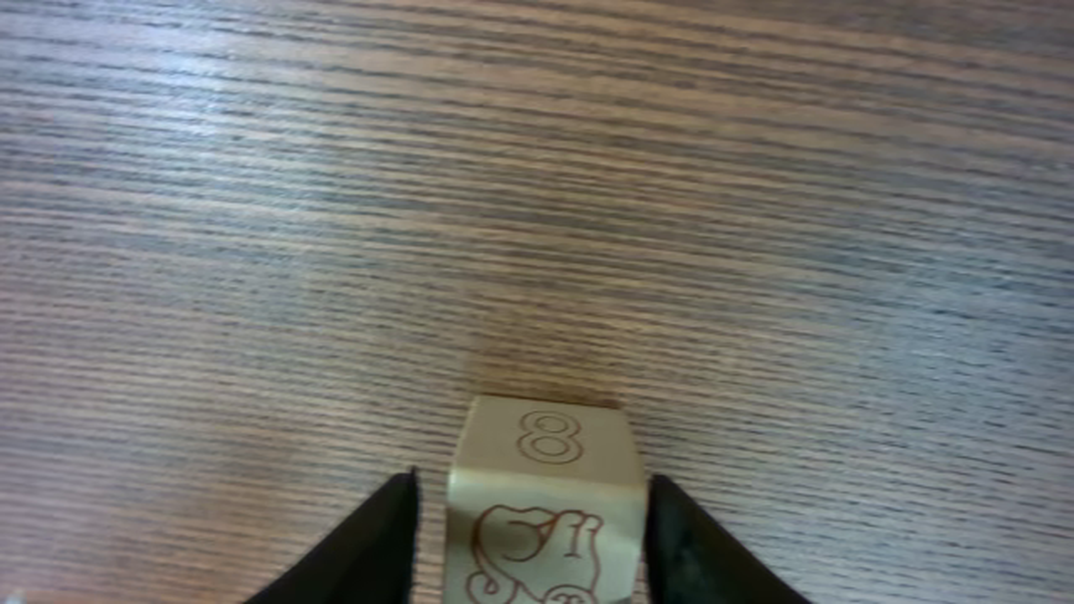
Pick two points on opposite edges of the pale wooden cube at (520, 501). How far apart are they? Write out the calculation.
Actual span ≈ 2.9 cm
Opposite edges: (448, 498), (644, 508)
Apparent span = sqrt((644 - 448)^2 + (508 - 498)^2) = 196 px
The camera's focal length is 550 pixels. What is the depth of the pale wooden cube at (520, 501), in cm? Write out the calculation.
Distance = focal length * actual span / apparent span = 550 * 2.9 / 196 = 8.1 cm
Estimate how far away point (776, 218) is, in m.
0.10
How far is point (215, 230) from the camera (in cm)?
10.4
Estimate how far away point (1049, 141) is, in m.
0.09
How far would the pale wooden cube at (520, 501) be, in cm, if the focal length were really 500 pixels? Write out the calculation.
Distance = focal length * actual span / apparent span = 500 * 2.9 / 196 = 7.4 cm
